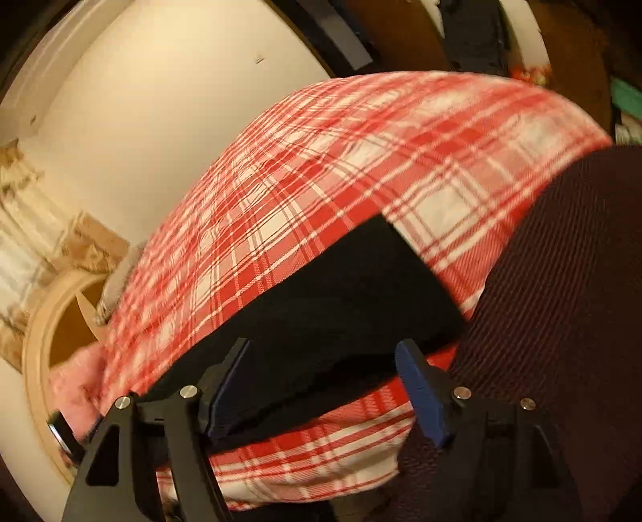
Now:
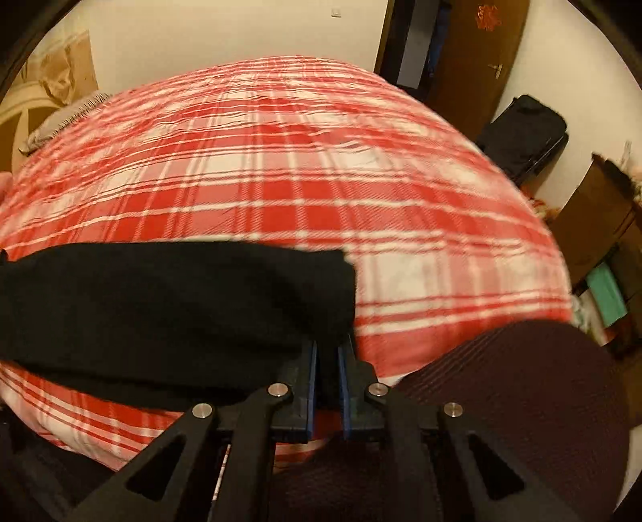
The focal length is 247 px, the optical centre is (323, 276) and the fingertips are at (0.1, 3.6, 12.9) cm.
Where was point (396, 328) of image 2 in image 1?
[462, 250]
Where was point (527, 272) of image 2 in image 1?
[540, 133]
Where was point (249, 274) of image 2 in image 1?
[330, 277]
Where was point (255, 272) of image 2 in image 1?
[332, 274]
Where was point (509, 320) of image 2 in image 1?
[551, 181]
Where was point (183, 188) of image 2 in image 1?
[255, 260]
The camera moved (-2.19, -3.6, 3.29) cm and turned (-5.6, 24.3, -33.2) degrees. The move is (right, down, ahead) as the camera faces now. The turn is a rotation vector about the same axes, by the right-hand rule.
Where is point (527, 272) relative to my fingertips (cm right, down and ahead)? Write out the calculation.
Same point in image 1: (540, 133)
Lens distortion: too large to triangulate
Depth by eye ≈ 21.5 cm
Right of the camera ≈ 23.8 cm
Down from the camera ≈ -0.5 cm
Offset = (right, down, depth) - fingertips = (23.8, -0.5, 21.5) - (0.1, 3.6, 12.9) = (23.7, -4.1, 8.6) cm
Between the fingers? no
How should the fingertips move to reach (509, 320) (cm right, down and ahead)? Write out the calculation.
Same point in image 1: (551, 181)
Lens distortion: too large to triangulate
Depth by eye ≈ 18.7 cm
Right of the camera ≈ 18.1 cm
Down from the camera ≈ 4.3 cm
Offset = (right, down, depth) - fingertips = (18.1, 4.3, 18.7) - (0.1, 3.6, 12.9) = (18.0, 0.7, 5.8) cm
Between the fingers? no
